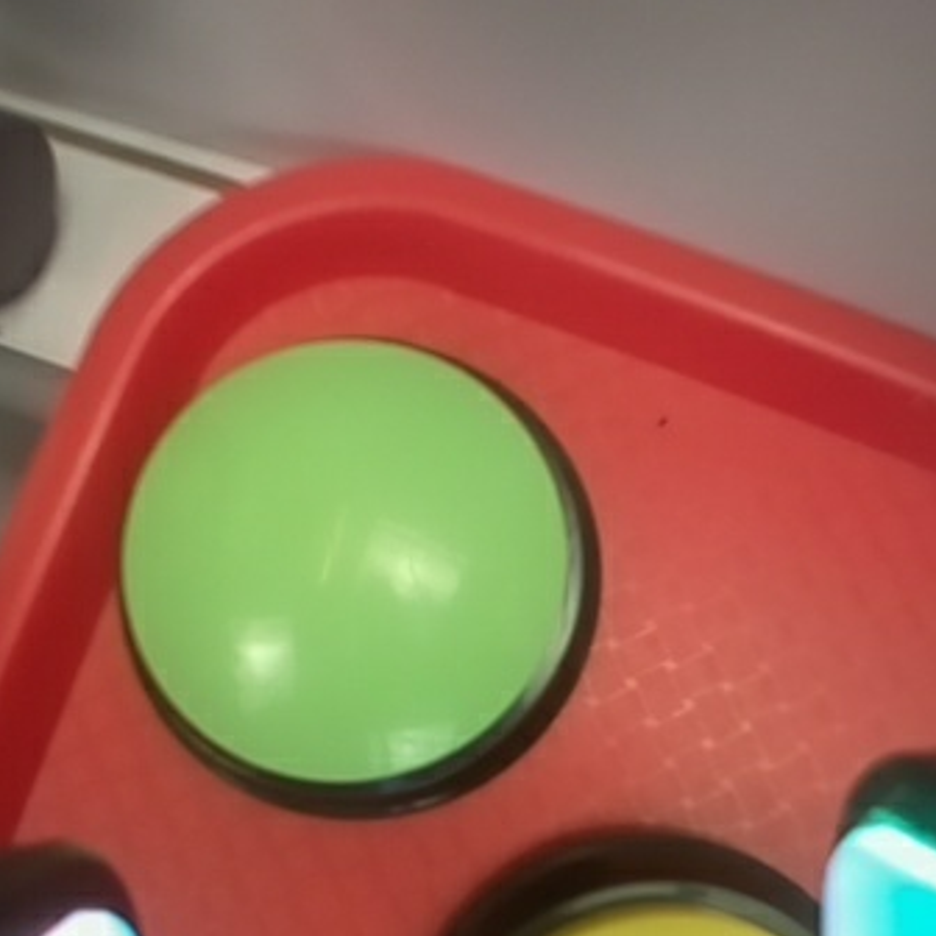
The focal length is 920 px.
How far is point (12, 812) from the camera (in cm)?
16.5
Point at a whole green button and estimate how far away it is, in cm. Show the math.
Position in the image: (357, 544)
Edges: (123, 565), (580, 565)
Size in the image = 580 - 123 = 457 px
Real size ≈ 7.2 cm
Distance from the camera = focal length × real size / size in the image = 920 × 7.2 / 457 = 14.5 cm
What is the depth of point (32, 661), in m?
0.160
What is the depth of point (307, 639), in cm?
14.0
